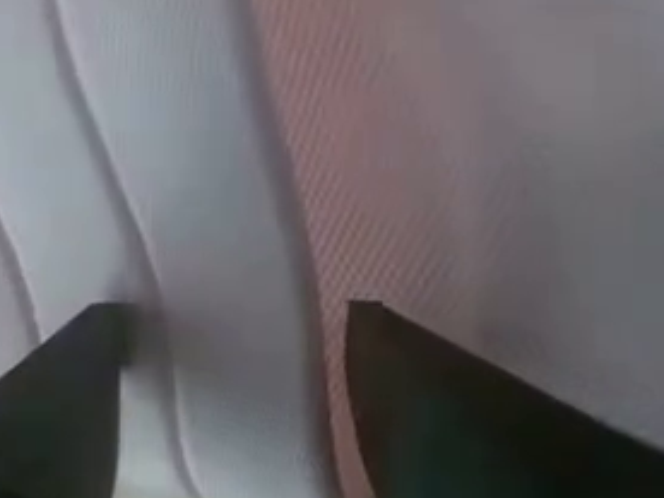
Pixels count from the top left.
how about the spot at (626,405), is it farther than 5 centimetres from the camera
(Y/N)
Y.

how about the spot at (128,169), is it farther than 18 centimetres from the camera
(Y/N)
N.

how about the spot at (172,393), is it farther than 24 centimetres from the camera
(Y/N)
N.

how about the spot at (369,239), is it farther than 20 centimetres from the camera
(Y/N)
N.

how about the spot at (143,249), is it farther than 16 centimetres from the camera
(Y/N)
N.

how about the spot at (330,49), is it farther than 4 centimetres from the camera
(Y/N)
Y.

